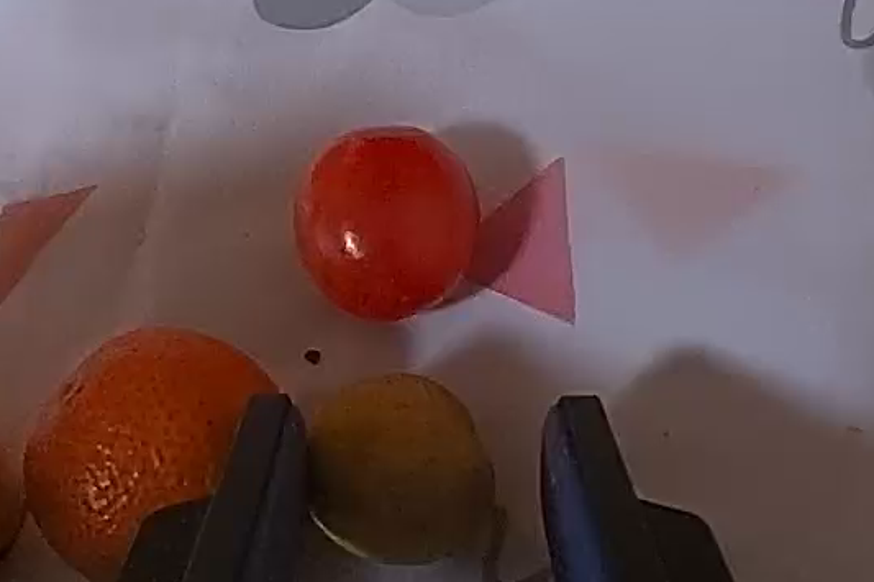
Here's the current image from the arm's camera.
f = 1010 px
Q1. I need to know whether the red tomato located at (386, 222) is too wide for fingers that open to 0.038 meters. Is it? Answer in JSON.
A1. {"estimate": false}

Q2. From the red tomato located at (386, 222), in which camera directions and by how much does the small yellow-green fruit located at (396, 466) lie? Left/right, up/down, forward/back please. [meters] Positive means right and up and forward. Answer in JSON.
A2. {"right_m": 0.002, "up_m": -0.028, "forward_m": -0.026}

